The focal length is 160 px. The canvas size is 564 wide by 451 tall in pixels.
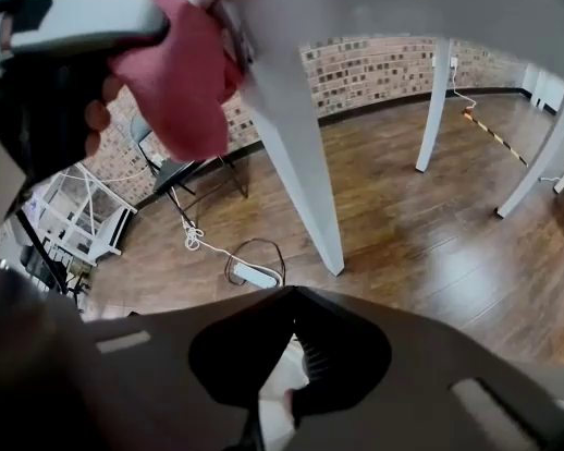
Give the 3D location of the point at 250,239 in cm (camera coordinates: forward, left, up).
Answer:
(92.6, 17.5, -7.8)

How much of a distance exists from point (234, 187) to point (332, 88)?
107.4 centimetres

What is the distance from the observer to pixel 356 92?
946mm

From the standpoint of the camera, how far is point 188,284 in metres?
0.940

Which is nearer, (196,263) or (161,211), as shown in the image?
(196,263)

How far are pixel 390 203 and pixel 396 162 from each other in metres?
0.304

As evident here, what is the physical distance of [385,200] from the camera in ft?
2.305

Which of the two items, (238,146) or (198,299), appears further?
(238,146)

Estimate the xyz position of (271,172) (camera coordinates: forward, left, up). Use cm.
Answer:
(115.8, 7.9, 38.5)

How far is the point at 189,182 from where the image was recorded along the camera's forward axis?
1.537 m

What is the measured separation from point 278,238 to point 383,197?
1.897ft

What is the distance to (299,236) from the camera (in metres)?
0.809

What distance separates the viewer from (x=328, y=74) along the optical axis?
84.3cm

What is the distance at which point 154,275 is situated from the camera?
1130mm

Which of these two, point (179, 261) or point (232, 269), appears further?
point (179, 261)

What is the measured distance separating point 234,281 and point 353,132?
4.203 ft

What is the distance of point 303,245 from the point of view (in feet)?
2.553
